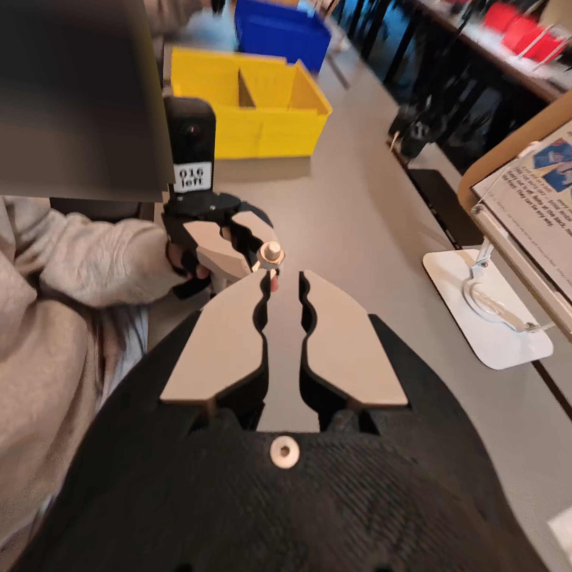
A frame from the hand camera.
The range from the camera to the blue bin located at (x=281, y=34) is 27.6 in.
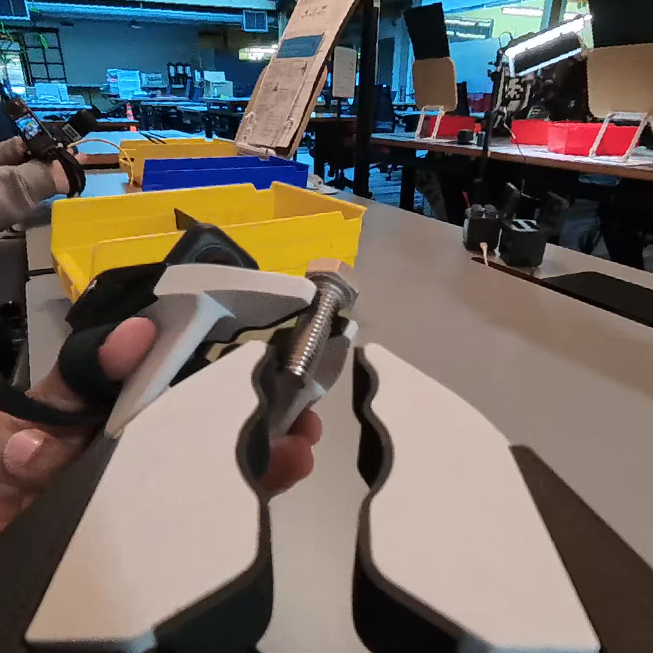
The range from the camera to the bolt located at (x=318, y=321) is 5.8 in.
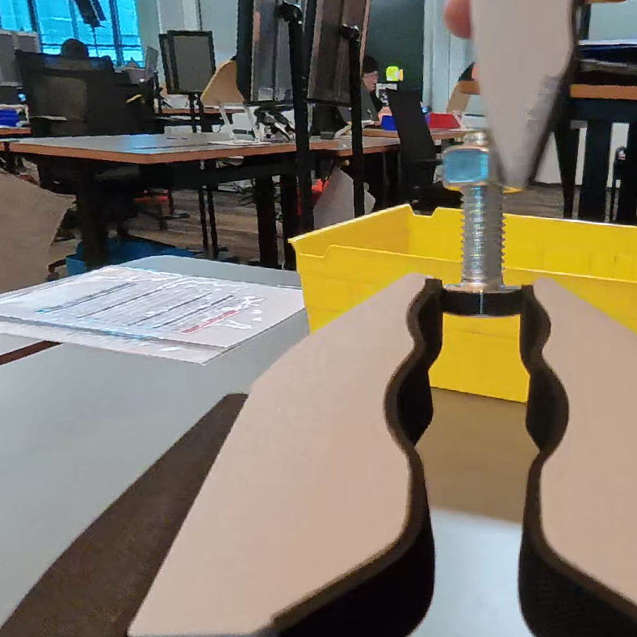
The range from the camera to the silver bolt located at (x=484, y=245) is 5.1 in.
